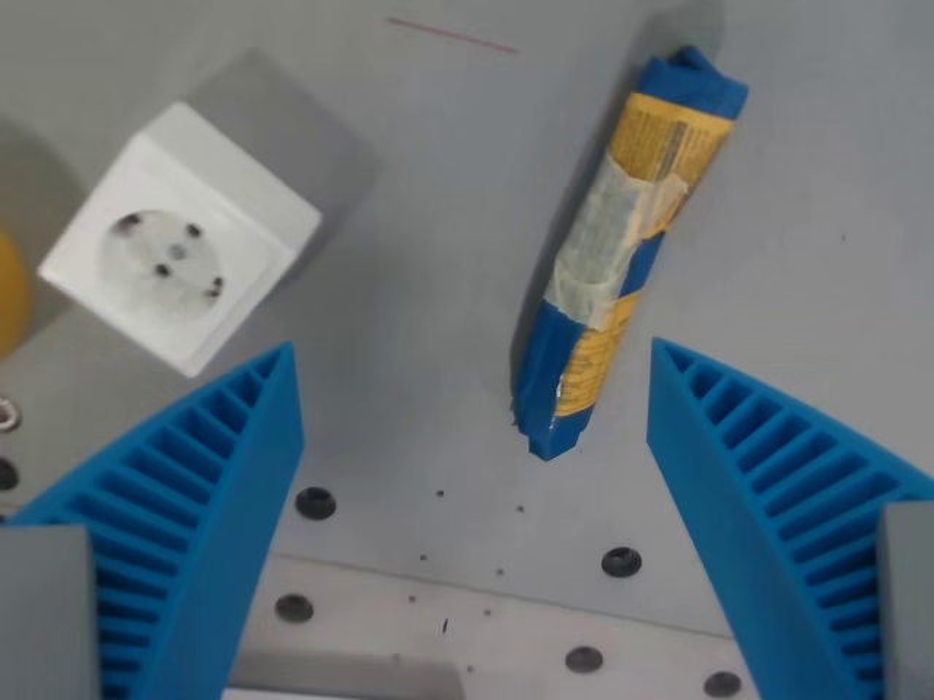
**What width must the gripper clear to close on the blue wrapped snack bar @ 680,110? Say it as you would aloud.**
Three centimetres.

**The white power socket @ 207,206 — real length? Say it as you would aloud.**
Ten centimetres.

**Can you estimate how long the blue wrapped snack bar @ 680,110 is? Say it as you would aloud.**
Fourteen centimetres.

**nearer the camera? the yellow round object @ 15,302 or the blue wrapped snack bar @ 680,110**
The blue wrapped snack bar.

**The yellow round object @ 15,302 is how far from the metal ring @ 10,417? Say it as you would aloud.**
Six centimetres.

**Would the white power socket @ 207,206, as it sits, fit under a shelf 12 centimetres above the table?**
Yes.

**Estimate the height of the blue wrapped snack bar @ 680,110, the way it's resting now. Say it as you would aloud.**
Four centimetres.

